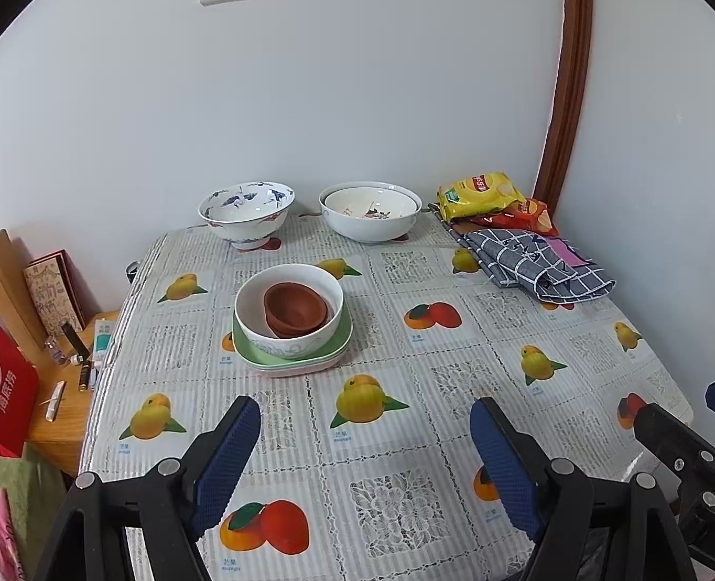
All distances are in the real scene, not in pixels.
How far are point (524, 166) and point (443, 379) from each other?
0.684m

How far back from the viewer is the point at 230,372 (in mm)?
353

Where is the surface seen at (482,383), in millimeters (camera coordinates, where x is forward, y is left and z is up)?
(356, -150, -109)

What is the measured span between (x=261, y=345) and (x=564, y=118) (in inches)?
34.25

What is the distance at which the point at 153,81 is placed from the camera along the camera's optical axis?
1.439 ft

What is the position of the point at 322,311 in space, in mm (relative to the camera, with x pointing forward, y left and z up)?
(362, 40, -24)

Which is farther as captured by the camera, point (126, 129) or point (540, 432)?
point (126, 129)

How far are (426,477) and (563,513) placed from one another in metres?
0.249

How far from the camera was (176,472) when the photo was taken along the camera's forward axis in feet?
0.219

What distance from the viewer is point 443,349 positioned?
1.310 feet

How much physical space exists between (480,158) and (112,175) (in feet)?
2.791

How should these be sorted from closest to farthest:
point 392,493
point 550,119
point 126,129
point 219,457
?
1. point 219,457
2. point 392,493
3. point 126,129
4. point 550,119

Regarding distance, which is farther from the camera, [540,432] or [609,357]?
[609,357]

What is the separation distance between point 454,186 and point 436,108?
0.609 ft

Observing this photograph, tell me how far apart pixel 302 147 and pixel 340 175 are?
0.351ft

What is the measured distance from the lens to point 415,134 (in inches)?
25.51

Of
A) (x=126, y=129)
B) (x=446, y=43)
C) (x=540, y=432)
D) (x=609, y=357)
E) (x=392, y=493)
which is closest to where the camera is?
(x=392, y=493)

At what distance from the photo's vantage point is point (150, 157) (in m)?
0.527

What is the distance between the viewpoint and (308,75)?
528mm

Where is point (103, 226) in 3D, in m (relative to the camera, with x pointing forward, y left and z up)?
(0.564, 0.584, 0.160)

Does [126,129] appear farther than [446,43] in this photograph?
No

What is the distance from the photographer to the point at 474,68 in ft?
1.867

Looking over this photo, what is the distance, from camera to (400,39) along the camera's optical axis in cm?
51.0
